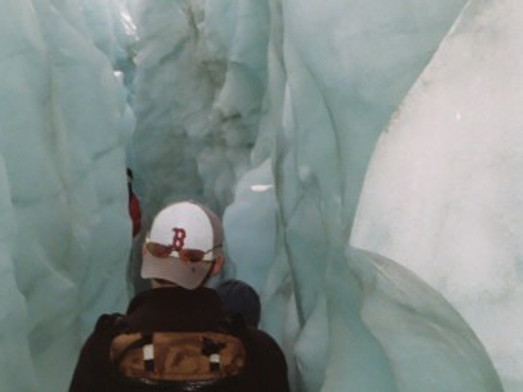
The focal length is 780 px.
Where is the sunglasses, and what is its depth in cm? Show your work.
Pixel: (178, 253)
Edge pixels: (144, 247), (213, 258)
Apparent span = √((213 − 144)² + (258 − 247)²) = 70 px
True span ≈ 15.0 cm
Distance from the camera = focal length × true span ÷ apparent span = 780 × 15.0 ÷ 70 = 167.1 cm
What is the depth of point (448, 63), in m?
1.205
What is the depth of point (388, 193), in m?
1.241
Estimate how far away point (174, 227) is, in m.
1.702
